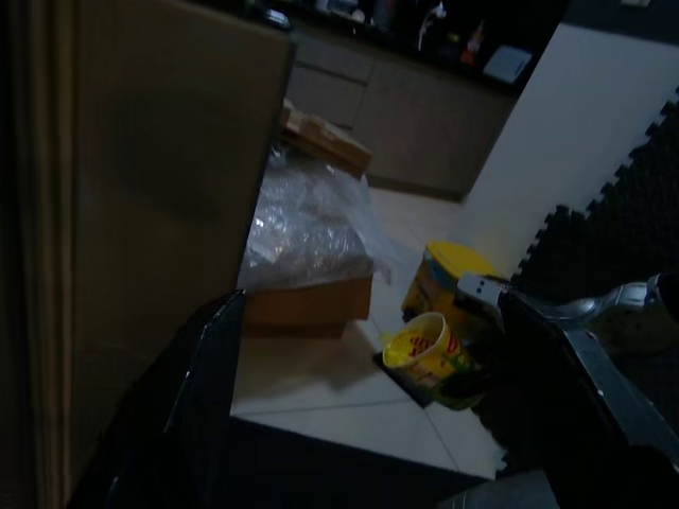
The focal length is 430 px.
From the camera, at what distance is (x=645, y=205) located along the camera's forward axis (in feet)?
3.333

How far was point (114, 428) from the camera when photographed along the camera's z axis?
0.215ft

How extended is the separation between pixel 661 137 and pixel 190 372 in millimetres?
1269

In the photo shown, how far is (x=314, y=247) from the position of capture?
38.30 inches

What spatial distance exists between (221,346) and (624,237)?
1.201 meters

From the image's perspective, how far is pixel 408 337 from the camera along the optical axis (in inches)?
20.32

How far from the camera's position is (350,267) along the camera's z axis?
1.039m

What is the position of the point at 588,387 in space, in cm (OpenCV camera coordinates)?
(4.3, 2.3, 7.2)

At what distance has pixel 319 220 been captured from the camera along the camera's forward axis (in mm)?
1013

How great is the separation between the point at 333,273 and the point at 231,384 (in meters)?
0.926

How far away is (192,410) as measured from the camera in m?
0.072

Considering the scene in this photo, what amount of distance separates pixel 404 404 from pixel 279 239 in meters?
0.575

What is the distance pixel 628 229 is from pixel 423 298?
593mm

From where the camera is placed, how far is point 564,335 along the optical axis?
83mm

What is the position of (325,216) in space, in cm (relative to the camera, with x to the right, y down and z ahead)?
(-3.9, -9.6, 101.4)

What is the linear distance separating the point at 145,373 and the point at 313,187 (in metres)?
0.967

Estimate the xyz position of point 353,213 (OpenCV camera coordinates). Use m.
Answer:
(0.031, -0.109, 1.071)

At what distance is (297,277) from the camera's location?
3.175 ft
